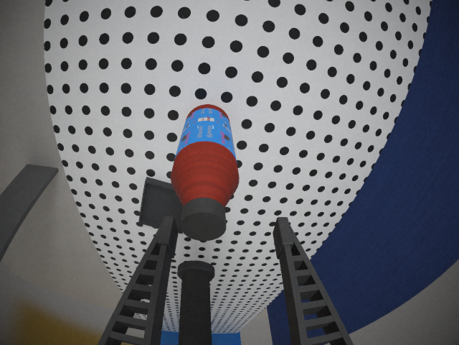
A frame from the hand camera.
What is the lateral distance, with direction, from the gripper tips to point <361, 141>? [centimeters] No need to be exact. Right: 21 centimeters
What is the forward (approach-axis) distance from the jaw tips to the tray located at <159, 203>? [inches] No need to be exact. 6 inches
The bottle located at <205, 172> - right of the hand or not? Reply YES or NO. NO
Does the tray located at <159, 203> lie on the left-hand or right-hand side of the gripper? Left
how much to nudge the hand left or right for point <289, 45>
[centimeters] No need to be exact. Right: 7 centimeters
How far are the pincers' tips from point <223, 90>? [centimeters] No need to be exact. 17 centimeters
